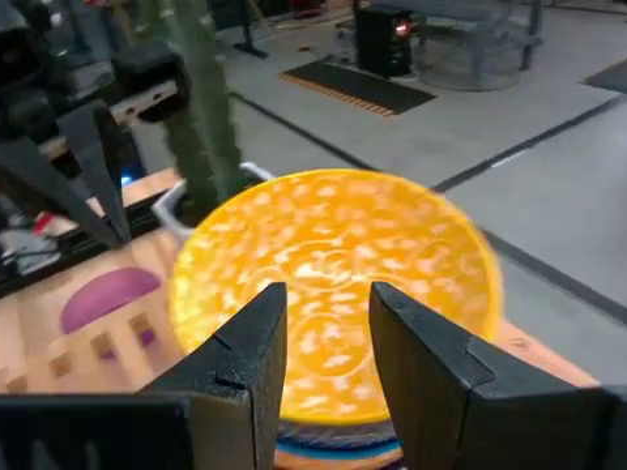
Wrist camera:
| more remote of the point at (623, 99) and the point at (156, 302) | the point at (623, 99) |
| the point at (597, 103) vs the point at (430, 174) nearer | the point at (430, 174) |
| the point at (547, 35) depth estimate | 3.8 meters |
